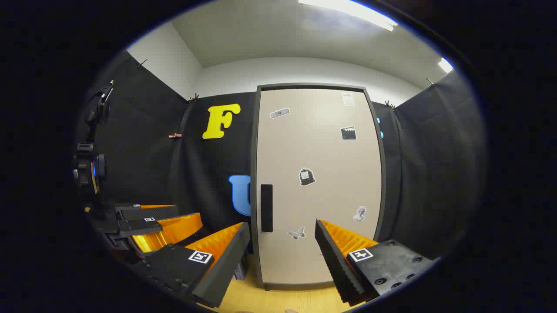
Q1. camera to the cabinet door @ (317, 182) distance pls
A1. 338 millimeters.

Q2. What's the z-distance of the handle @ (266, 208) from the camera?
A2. 346 millimeters.

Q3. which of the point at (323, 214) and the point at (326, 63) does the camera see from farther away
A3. The point at (326, 63).

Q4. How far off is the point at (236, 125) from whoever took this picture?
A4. 931 millimeters.

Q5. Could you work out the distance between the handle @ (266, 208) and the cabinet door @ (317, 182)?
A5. 153 millimeters.

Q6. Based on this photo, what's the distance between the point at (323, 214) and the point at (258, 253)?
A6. 261 millimeters.

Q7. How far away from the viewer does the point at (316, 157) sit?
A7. 350 millimeters.

